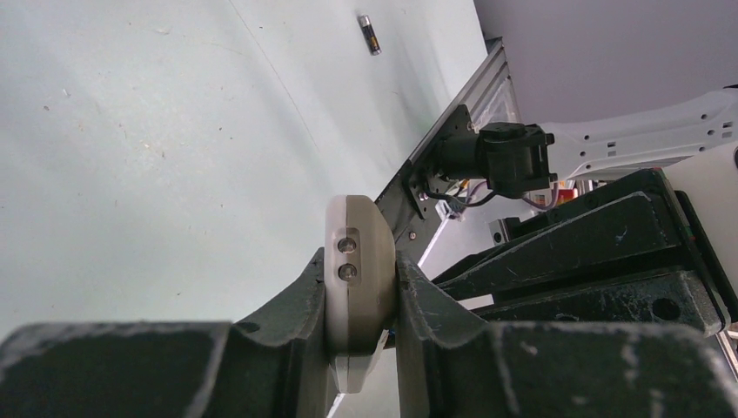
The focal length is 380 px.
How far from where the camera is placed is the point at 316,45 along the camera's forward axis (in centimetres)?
36.8

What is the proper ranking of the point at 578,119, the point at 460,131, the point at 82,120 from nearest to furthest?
the point at 82,120
the point at 460,131
the point at 578,119

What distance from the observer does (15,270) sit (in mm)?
209

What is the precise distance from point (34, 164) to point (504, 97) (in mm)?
695

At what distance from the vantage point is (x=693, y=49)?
556 millimetres

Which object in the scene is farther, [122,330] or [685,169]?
[685,169]

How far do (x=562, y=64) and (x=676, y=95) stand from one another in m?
0.182

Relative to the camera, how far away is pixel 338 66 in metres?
0.390

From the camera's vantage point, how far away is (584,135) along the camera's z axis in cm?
41.9

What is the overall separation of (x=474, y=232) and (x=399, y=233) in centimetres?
21.9

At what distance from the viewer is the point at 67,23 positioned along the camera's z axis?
0.729 ft

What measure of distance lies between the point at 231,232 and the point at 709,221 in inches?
11.58

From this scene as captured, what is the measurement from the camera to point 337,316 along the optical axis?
0.102m

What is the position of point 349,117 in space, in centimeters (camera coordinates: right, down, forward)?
(-2.4, -10.0, 40.7)

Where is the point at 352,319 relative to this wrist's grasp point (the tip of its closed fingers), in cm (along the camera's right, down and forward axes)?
(-0.4, 1.1, -4.8)

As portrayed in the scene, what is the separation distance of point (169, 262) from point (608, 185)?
0.909ft

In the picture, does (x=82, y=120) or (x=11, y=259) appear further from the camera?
(x=82, y=120)

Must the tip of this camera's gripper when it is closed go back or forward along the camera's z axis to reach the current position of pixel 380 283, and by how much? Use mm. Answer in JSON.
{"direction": "back", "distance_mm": 44}

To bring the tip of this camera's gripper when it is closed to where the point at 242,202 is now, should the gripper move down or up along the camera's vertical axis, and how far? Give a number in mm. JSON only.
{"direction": "up", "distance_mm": 25}

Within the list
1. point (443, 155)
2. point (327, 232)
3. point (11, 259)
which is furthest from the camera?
point (443, 155)

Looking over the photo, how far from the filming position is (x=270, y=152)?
13.13 inches

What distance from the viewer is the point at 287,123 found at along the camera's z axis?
1.136 feet

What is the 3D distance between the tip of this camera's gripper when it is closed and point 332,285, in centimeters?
4.6

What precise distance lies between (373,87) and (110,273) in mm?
317

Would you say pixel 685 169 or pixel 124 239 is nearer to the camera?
pixel 685 169

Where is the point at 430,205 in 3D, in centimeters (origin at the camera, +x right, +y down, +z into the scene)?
(8.1, -0.6, 52.1)

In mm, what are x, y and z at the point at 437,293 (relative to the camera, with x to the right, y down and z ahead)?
(17, 22, 99)
